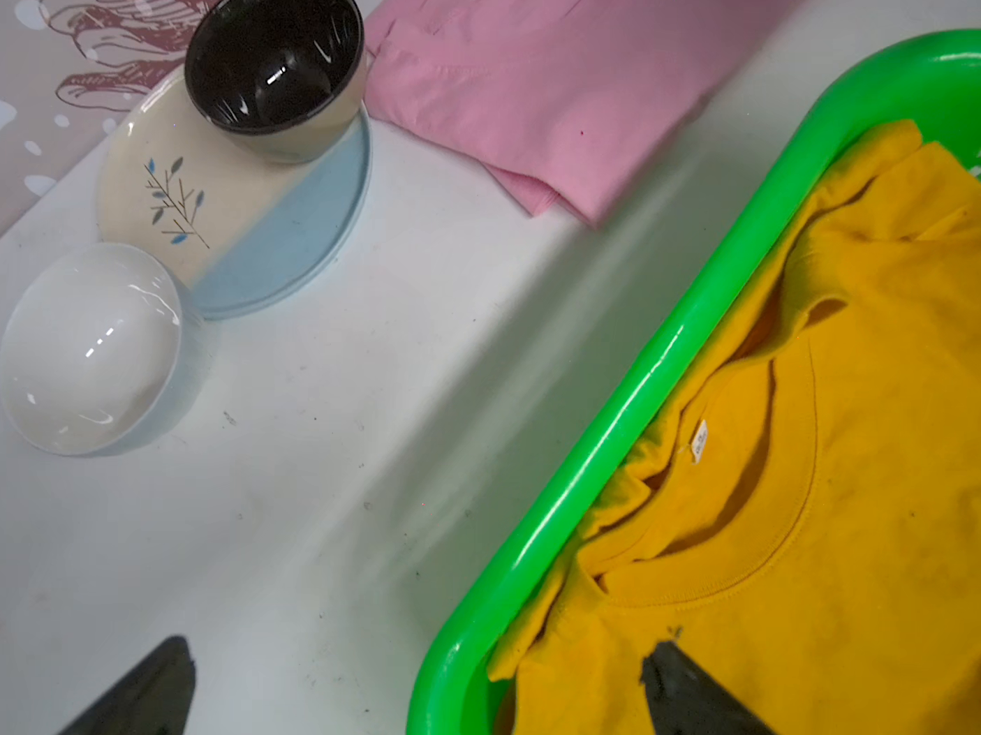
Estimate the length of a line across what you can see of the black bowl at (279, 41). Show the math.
Real span ≈ 10.8 cm
Opposite edges: (186, 60), (360, 60)
Span in the image = 360 - 186 = 174 px
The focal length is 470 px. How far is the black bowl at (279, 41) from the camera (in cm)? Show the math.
Distance = focal length * real span / span in the image = 470 * 10.8 / 174 = 29.2 cm
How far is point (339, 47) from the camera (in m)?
0.303
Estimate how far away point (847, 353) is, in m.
0.235
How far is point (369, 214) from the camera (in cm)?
32.4
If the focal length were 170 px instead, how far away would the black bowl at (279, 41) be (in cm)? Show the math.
Distance = focal length * real span / span in the image = 170 * 10.8 / 174 = 10.6 cm
